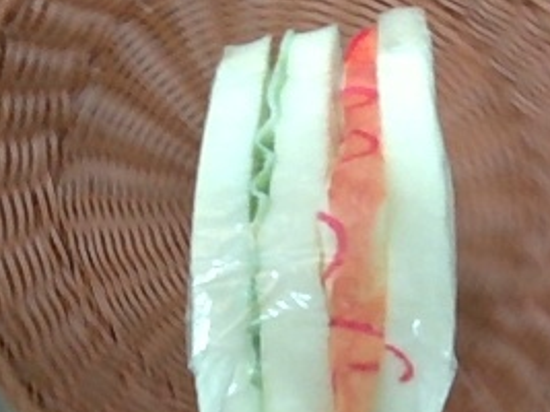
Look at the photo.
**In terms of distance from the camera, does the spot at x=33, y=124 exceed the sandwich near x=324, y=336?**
yes

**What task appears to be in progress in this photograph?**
Handling a wrapped sandwich in a basket

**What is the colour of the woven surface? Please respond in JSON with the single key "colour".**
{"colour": "brown"}

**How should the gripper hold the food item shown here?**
Gently, without squashing it

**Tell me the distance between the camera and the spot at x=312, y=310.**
13.6 centimetres

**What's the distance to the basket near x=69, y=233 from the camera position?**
38.4 centimetres

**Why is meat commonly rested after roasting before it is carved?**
Resting helps the meat retain its juices when it is cut.

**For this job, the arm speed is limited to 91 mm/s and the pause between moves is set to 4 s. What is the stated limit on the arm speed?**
91 mm/s

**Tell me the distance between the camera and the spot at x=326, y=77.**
17.0 centimetres

